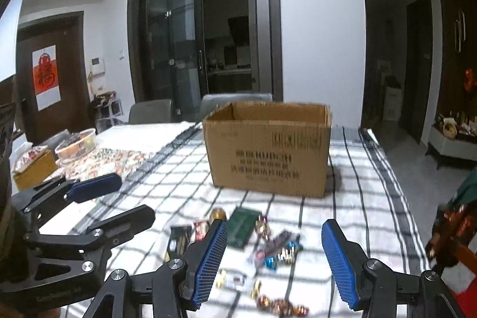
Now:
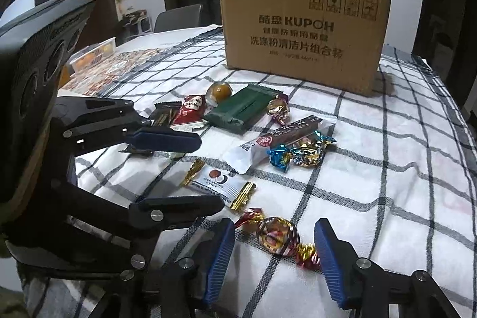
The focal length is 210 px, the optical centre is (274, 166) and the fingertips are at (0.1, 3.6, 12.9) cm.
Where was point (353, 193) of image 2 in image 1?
[316, 274]
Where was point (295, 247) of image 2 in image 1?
[290, 310]
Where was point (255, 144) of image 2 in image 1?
[255, 258]
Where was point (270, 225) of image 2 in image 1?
[274, 302]
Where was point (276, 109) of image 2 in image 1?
[261, 229]
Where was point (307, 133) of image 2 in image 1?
[283, 243]
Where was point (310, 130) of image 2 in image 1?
[285, 241]
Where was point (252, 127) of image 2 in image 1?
[247, 242]
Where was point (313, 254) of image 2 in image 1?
[301, 309]
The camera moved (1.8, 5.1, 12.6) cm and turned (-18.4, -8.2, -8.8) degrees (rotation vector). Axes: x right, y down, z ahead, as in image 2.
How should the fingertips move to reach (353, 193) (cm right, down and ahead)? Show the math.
Same point in image 1: (316, 274)
Lens distortion: large, but it mostly cancels out here
With the camera's turn undone = (316, 274) rotated by (18.4, 8.2, 8.8) degrees = (331, 208)
Disparity in x = 331 − 353 = -22 px
Pixels from centre = 331 − 274 = 57 px
Depth = (focal length × move right − pixels from centre × move ahead) / disparity = (210 × 1.8 − 57 × 12.6) / (-22) = (378 − 718.2) / (-22) = -340.2 / (-22) = 15.5 cm
Right of the camera ≈ 6.2 cm
Down from the camera ≈ 2.0 cm
From the fingertips = (right, down, depth) − fingertips = (6.2, 2.0, 15.5) − (0.1, 3.6, 12.9) = (6.1, -1.6, 2.6) cm
Between the fingers? no
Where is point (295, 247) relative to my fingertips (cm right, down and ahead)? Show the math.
Same point in image 1: (290, 310)
Lens distortion: too large to triangulate
Depth by eye ≈ 11.8 cm
Right of the camera ≈ 1.2 cm
Down from the camera ≈ 4.8 cm
From the fingertips = (right, down, depth) − fingertips = (1.2, 4.8, 11.8) − (0.1, 3.6, 12.9) = (1.1, 1.2, -1.1) cm
Between the fingers? yes
